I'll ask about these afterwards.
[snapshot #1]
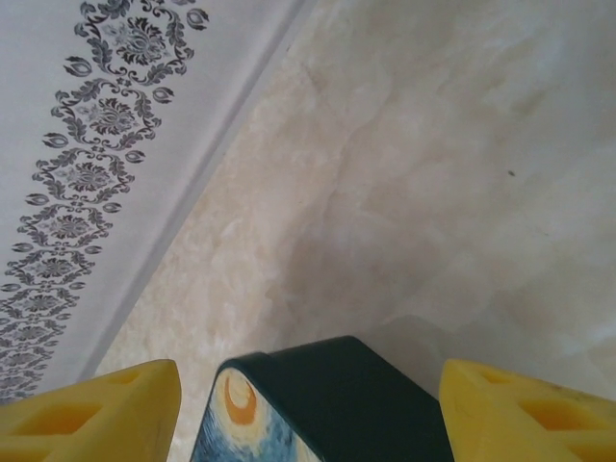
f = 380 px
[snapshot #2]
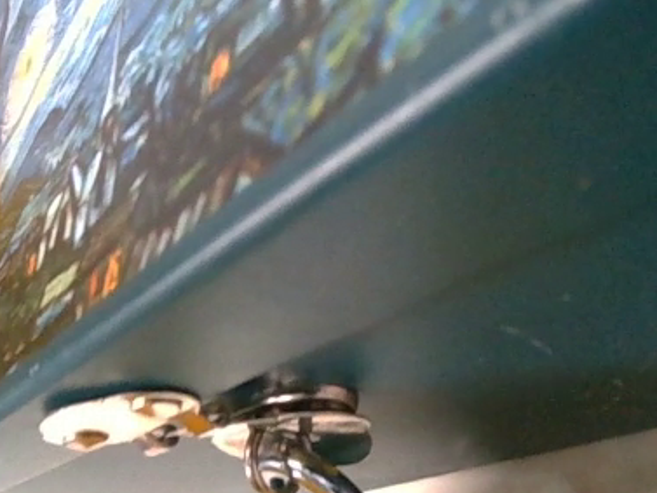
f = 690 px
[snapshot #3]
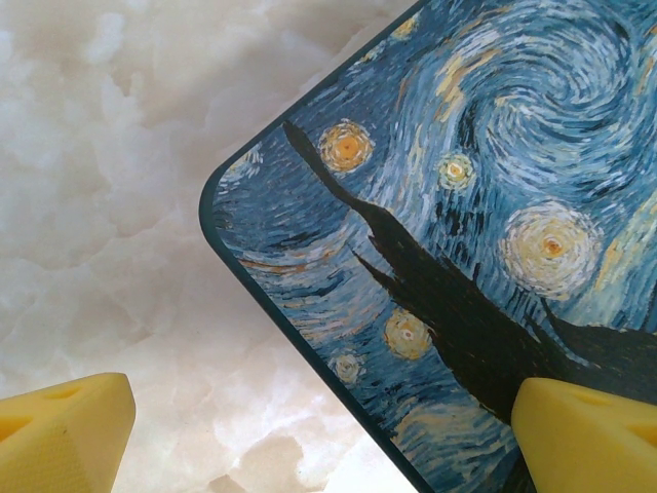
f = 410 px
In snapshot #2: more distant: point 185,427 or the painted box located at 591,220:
point 185,427
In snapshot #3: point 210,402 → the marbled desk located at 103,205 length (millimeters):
96
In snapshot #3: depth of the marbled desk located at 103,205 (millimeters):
175
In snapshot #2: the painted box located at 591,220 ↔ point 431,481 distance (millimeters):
86
